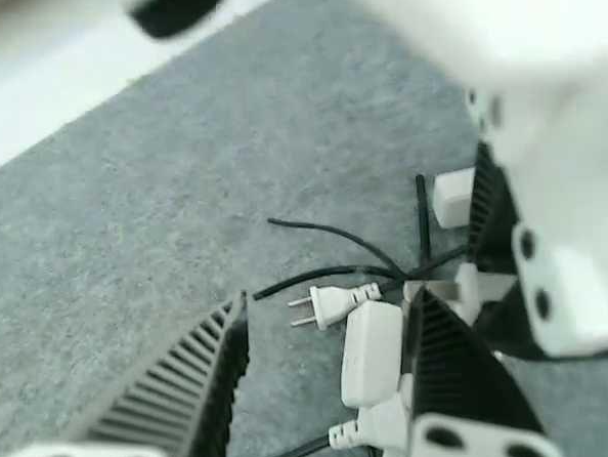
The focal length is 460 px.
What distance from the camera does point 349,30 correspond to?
0.349m

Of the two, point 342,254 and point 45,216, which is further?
point 45,216

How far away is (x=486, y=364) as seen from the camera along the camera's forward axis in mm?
91

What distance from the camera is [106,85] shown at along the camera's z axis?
0.374 metres

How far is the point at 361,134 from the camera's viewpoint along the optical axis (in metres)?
0.300

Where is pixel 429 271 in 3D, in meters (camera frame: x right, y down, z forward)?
(0.066, 0.022, 0.243)

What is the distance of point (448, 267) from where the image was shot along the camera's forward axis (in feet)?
0.801

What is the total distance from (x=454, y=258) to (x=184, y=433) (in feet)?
0.641

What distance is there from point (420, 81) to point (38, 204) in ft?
0.921

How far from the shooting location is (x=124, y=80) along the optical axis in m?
0.377

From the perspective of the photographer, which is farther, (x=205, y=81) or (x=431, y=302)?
(x=205, y=81)

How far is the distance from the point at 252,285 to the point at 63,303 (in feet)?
0.395

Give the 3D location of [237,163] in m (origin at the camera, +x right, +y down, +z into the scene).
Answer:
(-0.044, -0.044, 0.309)

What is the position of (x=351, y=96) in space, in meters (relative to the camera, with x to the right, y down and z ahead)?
(0.033, -0.090, 0.317)

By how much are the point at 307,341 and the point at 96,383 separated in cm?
11.9

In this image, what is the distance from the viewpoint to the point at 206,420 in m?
0.086

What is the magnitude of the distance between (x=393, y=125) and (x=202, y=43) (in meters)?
0.184

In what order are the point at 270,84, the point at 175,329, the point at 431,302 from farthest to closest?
the point at 270,84
the point at 175,329
the point at 431,302

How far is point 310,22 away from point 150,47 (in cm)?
13.3

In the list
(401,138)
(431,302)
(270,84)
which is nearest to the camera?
(431,302)

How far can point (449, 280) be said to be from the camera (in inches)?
9.47

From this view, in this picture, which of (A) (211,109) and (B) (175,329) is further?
(A) (211,109)

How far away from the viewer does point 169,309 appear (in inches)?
10.47
